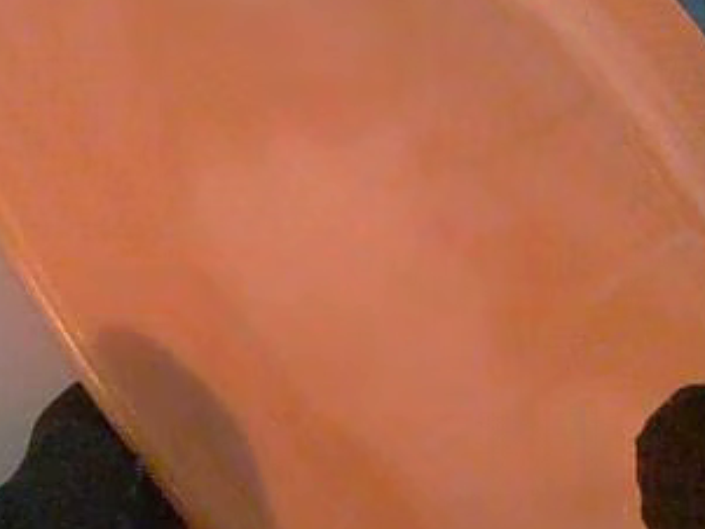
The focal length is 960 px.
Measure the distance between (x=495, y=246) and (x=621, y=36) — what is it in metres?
0.09

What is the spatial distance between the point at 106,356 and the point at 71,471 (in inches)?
0.46

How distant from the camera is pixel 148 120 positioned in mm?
129

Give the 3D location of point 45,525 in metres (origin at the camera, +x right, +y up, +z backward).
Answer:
(-0.023, -0.020, -0.069)

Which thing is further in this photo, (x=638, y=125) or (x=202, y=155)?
(x=638, y=125)

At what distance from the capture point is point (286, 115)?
0.523ft

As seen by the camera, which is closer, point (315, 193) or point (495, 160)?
point (315, 193)

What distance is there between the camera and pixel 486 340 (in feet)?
0.53

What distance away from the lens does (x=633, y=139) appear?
23.8 centimetres

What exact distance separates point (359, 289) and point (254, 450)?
54 millimetres

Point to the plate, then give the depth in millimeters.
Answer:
(347, 230), 153 millimeters

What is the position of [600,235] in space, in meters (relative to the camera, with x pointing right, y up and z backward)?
(0.054, 0.006, -0.215)

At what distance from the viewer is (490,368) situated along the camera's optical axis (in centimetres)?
15.7

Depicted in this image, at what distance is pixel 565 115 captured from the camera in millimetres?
226

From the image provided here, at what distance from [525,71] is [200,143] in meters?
0.11

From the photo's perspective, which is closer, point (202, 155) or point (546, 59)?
point (202, 155)

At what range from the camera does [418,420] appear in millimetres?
136

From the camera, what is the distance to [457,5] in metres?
0.21
